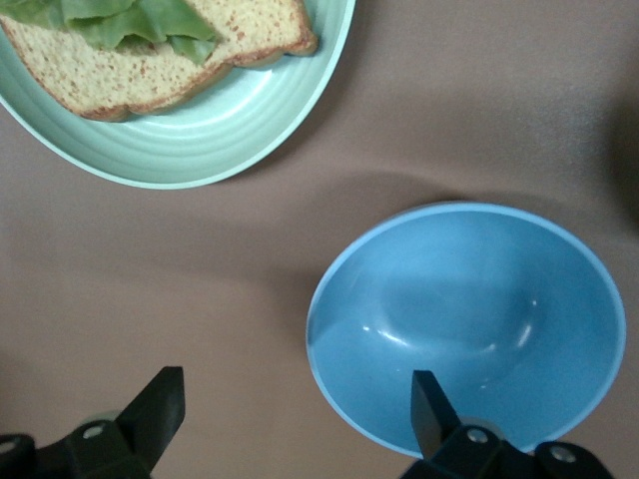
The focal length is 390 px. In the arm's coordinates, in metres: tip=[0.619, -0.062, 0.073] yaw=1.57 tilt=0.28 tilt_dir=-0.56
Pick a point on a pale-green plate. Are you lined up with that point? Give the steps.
Pale-green plate: pixel (205, 142)
Spot straight below the gripper: (307, 358)
Gap right in the picture ≈ -0.060 m
Gap up in the picture ≈ 0.098 m
Picture right, in the arm's axes = (cos(yaw), sin(yaw)) = (cos(1.57), sin(1.57)) = (0.001, 1.000)
Picture up, in the arm's axes = (-sin(yaw), cos(yaw)) = (-1.000, 0.001)
Move = gap right · picture right + gap up · picture up = -0.060 · (0.001, 1.000) + 0.098 · (-1.000, 0.001) = (-0.098, -0.060) m
Target = tip + move = (0.619, -0.062) + (-0.098, -0.060) = (0.521, -0.122) m
Distance to move = √((-0.098)² + (-0.060)²) = 0.115 m
Lined up (within 0.02 m)? 0.115 ≥ 0.02, so no
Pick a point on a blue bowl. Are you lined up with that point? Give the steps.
Blue bowl: pixel (475, 293)
Spot straight below the gripper: (307, 358)
Gap right in the picture ≈ 0.087 m
Gap up in the picture ≈ 0.014 m
Picture right, in the arm's axes = (cos(yaw), sin(yaw)) = (cos(1.57), sin(1.57)) = (0.001, 1.000)
Picture up, in the arm's axes = (-sin(yaw), cos(yaw)) = (-1.000, 0.001)
Move = gap right · picture right + gap up · picture up = 0.087 · (0.001, 1.000) + 0.014 · (-1.000, 0.001) = (-0.014, 0.087) m
Target = tip + move = (0.619, -0.062) + (-0.014, 0.087) = (0.605, 0.025) m
Distance to move = √((-0.014)² + 0.087²) = 0.088 m
Lined up (within 0.02 m)? 0.088 ≥ 0.02, so no
